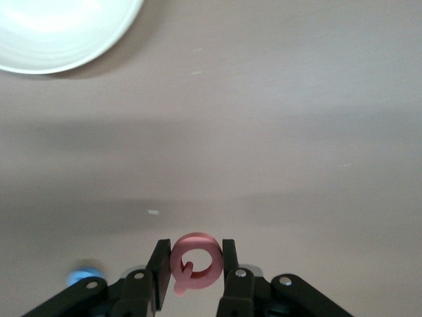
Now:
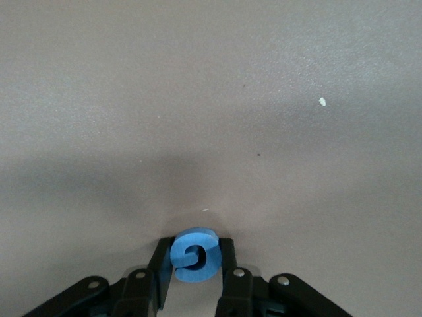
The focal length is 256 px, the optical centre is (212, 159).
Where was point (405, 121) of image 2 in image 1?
[202, 228]
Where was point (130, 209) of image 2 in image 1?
[39, 251]
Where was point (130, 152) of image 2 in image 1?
[42, 220]
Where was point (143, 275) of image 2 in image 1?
on the gripper
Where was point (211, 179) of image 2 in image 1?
[88, 242]
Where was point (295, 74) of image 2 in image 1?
[141, 195]
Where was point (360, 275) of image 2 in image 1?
[169, 305]
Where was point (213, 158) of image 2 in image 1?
[90, 231]
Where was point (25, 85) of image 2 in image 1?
out of view
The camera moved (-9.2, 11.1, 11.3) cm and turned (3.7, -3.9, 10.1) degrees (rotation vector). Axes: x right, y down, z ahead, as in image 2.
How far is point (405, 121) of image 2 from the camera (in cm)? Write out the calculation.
Match in image 1: (202, 228)
Lens distortion: small
Corrected for the turn = (202, 228) rotated by (-3.7, 3.9, -10.1) degrees = (233, 245)
Shift in x = 233 - 405 = -172 px
Pixels from centre = 233 - 212 = 21 px
Depth = (focal length × move right - pixels from centre × move ahead) / shift = (256 × (-9.2) - 21 × 11.3) / (-172) = (-2355.2 - 237.3) / (-172) = -2592.5 / (-172) = 15.1 cm
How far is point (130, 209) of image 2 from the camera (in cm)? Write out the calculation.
Match in image 1: (39, 251)
Lens distortion: small
Corrected for the turn = (39, 251) rotated by (-3.7, 3.9, -10.1) degrees = (78, 293)
Shift in y = 293 - 209 = 84 px
Pixels from centre = 293 - 159 = 134 px
Depth = (focal length × move down - pixels from centre × move ahead) / shift = (256 × 11.1 - 134 × 11.3) / 84 = (2841.6 - 1514.2) / 84 = 1327.4 / 84 = 15.8 cm
